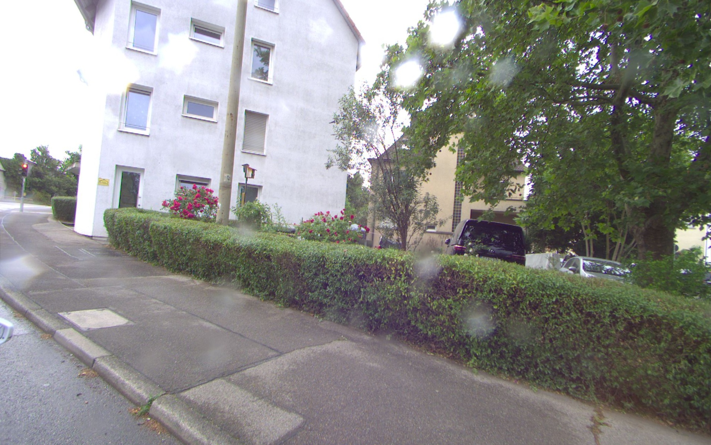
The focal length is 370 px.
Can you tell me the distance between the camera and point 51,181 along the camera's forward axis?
6284cm

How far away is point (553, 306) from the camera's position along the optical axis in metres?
3.52

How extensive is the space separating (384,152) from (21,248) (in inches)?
358

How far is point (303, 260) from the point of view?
5.35 metres

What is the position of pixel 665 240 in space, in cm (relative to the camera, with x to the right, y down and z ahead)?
(641, 15, 759)

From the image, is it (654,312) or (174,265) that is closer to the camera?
(654,312)

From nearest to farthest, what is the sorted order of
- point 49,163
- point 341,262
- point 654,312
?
point 654,312, point 341,262, point 49,163

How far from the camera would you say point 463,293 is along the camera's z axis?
3907mm

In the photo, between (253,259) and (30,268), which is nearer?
(253,259)

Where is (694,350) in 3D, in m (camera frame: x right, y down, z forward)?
(2.81, 0.94, 3.03)

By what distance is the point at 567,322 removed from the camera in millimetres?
3401

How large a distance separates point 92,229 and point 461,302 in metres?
12.8

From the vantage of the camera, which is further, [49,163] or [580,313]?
[49,163]

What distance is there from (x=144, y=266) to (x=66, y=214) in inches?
575

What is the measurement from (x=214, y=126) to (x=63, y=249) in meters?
6.34

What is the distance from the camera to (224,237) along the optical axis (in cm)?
665

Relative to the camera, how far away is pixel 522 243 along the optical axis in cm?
936

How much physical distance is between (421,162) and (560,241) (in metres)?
19.0

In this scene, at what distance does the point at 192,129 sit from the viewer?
1319 centimetres

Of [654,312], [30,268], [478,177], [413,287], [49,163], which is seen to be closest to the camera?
[654,312]

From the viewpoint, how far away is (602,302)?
3222 mm

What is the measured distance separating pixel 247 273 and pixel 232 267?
481 millimetres

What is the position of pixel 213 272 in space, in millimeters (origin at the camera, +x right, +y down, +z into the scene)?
(-2728, 725, 6930)
